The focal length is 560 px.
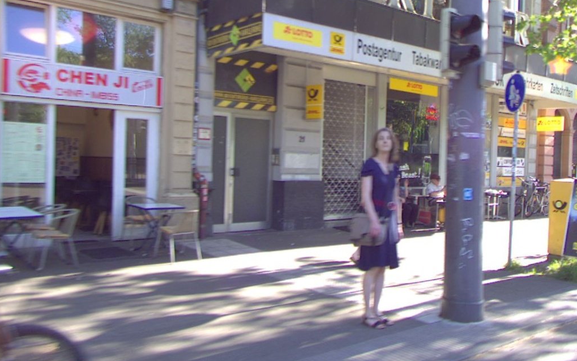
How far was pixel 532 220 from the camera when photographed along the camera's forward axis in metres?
14.6

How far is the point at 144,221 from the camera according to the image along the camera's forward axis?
9001 mm

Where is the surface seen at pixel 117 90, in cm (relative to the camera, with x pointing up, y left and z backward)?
(139, 275, -917)

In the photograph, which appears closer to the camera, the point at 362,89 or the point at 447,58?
the point at 447,58

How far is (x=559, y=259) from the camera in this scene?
8856 mm

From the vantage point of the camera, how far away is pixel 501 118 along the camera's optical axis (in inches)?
633

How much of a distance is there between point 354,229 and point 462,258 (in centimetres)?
461

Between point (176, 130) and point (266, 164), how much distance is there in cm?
234

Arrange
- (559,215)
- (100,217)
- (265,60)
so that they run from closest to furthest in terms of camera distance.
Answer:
(559,215) → (100,217) → (265,60)

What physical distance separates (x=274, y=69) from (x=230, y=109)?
1298 millimetres

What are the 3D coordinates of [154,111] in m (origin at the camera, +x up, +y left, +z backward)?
(1.12, 2.27, -9.69)

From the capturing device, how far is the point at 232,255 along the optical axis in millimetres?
8606

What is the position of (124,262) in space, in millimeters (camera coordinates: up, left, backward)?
(-1084, 2266, -7944)

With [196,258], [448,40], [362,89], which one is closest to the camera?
[448,40]

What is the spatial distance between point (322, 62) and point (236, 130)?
94.4 inches

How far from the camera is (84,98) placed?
8871 mm

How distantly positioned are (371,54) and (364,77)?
2.57 metres

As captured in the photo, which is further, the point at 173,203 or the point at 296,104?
the point at 296,104

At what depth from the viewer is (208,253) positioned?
8.66 m

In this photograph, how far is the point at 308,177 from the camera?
11.7 metres

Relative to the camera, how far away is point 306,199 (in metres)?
11.4

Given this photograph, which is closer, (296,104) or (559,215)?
(559,215)

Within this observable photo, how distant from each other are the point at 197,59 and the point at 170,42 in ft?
1.77
